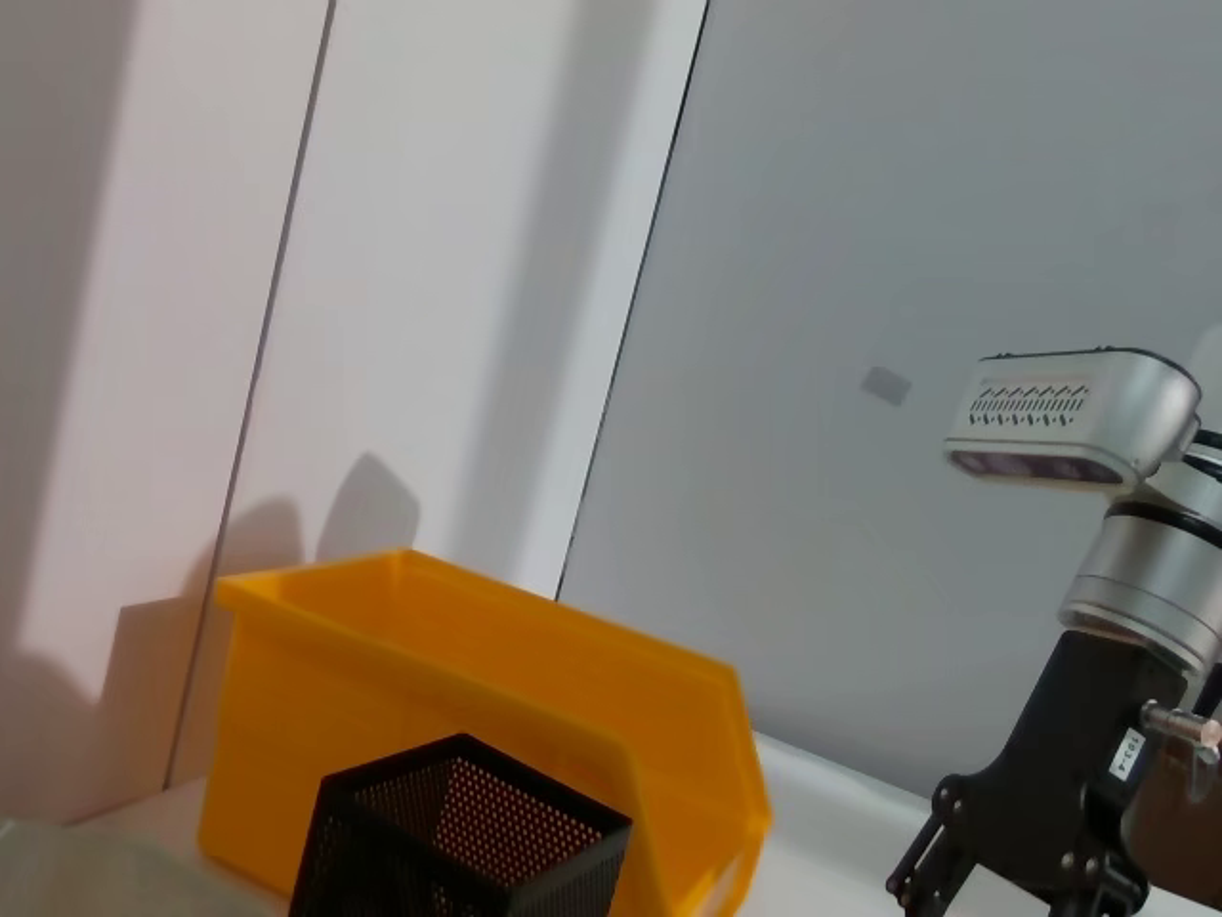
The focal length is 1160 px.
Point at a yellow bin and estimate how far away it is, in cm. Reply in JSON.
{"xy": [384, 654], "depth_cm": 43.7}
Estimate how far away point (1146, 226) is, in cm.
74.5
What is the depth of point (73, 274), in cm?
39.7
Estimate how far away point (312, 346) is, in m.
0.53
